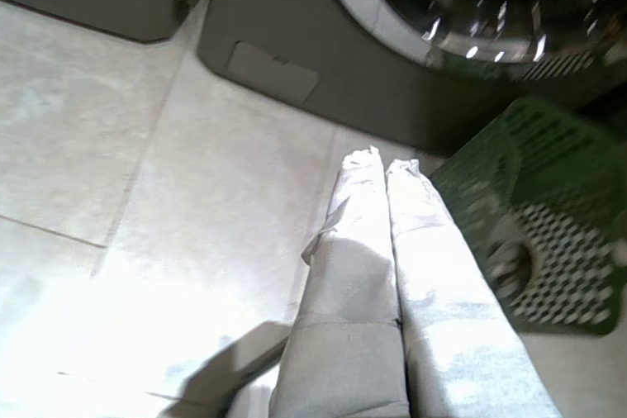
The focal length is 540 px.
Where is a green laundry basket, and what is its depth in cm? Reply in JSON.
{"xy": [534, 187], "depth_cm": 115.0}
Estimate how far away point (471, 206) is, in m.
0.914
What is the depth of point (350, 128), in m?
1.152
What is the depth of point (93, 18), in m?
0.976
